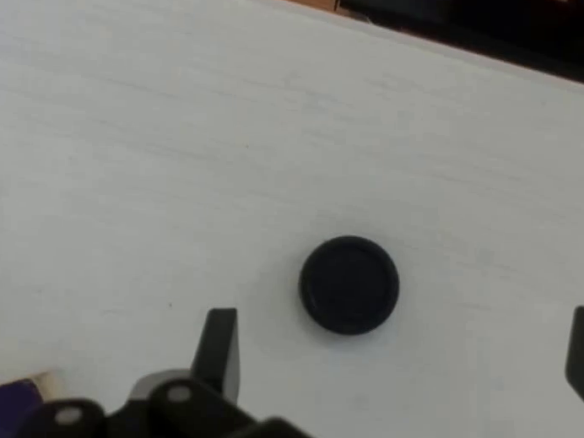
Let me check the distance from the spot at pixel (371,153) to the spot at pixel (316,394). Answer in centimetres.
8.0 centimeters

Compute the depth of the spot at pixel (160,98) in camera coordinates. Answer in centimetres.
20.2 centimeters

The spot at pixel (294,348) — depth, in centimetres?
19.5 centimeters

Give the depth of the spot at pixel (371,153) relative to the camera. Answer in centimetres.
20.4 centimeters

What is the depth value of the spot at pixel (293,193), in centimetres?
20.1 centimeters

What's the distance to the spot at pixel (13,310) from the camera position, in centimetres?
19.2 centimeters

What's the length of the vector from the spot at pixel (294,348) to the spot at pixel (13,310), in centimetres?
8.9 centimeters

